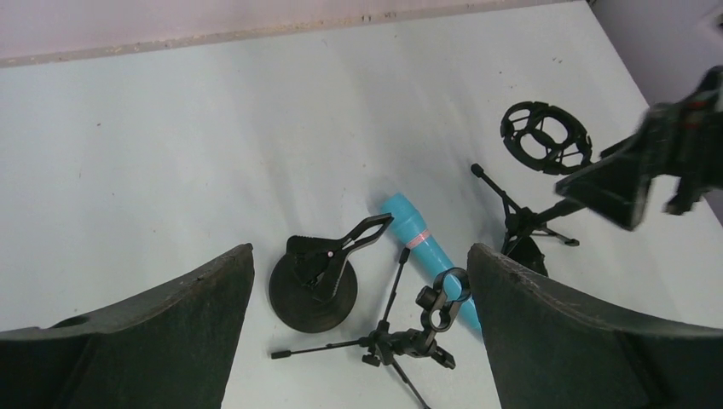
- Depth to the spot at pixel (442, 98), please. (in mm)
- 602 mm.
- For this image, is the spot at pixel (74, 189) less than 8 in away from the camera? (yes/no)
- No.
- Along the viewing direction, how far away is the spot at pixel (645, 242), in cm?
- 58.8 cm.
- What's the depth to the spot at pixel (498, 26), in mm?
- 682 mm.
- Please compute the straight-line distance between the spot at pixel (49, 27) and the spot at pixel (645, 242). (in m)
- 0.923 m.
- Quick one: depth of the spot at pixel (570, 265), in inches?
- 21.6 in.
